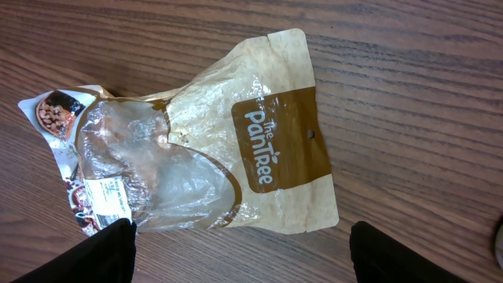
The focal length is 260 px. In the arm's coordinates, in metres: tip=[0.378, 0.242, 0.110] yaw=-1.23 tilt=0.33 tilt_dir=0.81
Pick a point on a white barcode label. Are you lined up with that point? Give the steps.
White barcode label: pixel (105, 191)
Spot straight below the gripper: (268, 172)
Gap right in the image ≈ -0.129 m
Gap up in the image ≈ -0.021 m
Image right, in the arm's axes = (cos(yaw), sin(yaw)) = (cos(-1.23), sin(-1.23)) = (0.334, -0.942)
Image up, in the arm's axes = (-sin(yaw), cos(yaw)) = (0.942, 0.334)
Move = gap right × image right + gap up × image up = -0.129 × (0.334, -0.942) + (-0.021) × (0.942, 0.334) = (-0.063, 0.115) m
Goal = tip + move = (0.378, 0.242) + (-0.063, 0.115) = (0.315, 0.357) m
Distance to move = √((-0.063)² + 0.115²) = 0.131 m
Lined up (within 0.02 m)? 0.131 ≥ 0.02, so no
